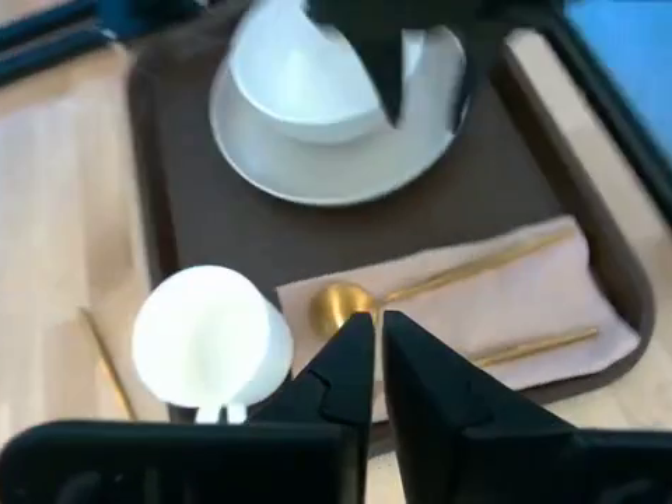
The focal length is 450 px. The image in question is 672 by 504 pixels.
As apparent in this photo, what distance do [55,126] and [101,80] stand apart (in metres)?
0.07

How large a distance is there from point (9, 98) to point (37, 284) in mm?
244

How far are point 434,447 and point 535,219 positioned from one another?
329 mm

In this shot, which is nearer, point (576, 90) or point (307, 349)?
point (307, 349)

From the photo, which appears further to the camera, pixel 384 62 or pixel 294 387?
pixel 384 62

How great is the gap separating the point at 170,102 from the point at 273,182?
0.17 metres

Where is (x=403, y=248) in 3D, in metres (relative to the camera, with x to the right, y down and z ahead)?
(0.054, -0.003, 0.363)

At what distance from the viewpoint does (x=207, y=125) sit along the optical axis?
43.7 cm

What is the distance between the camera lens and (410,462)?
79 mm

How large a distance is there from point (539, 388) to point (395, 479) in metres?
0.12

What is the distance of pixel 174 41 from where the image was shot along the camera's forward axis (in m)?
0.47

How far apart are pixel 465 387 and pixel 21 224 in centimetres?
49.6

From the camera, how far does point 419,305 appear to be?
1.108ft

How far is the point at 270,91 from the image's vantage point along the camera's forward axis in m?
0.35

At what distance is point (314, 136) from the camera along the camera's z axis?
13.60 inches

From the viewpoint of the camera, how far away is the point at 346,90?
0.35 metres

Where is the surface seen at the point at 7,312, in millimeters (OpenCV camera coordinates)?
(-302, 56, 402)

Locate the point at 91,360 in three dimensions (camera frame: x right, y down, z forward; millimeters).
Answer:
(-207, 92, 374)

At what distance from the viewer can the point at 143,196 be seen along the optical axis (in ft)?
1.39

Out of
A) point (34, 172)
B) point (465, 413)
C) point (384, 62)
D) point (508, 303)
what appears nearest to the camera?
point (465, 413)

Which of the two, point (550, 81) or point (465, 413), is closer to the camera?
point (465, 413)

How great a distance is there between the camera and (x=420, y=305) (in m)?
0.34

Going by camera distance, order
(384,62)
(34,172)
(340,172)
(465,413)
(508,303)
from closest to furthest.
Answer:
(465,413), (384,62), (508,303), (340,172), (34,172)
